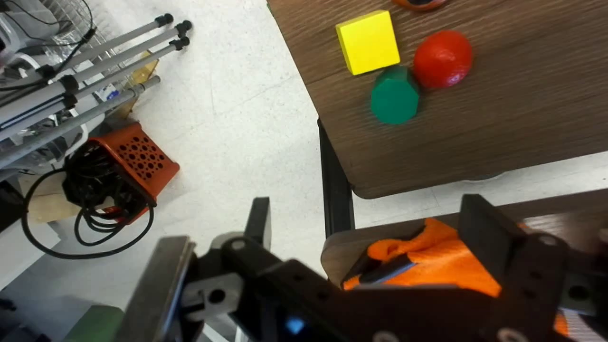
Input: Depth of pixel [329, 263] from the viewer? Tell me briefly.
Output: I'd estimate 275 mm.
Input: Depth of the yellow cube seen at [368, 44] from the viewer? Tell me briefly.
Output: I'd estimate 276 mm.
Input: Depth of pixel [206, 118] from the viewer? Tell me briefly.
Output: I'd estimate 1228 mm.
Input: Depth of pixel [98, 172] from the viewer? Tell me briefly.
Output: I'd estimate 1156 mm.
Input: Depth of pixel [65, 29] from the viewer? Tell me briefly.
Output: I'd estimate 1043 mm.
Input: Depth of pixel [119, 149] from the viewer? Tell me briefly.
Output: I'd estimate 1176 mm.
